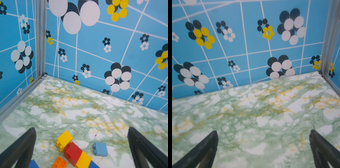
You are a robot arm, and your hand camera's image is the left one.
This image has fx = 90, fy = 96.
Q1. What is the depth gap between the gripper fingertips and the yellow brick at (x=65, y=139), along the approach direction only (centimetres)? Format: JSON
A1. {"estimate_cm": 11.4}

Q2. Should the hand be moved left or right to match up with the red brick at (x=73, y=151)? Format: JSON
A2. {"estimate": "left"}

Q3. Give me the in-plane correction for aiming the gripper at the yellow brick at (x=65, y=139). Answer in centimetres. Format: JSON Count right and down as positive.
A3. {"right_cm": -4.5, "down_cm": 19.4}

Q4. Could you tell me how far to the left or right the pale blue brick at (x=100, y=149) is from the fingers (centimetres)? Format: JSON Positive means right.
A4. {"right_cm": 6.6}

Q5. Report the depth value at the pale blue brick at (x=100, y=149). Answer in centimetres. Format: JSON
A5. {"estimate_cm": 30.1}

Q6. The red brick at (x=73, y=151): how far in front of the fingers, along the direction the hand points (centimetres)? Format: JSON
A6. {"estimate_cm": 8.9}

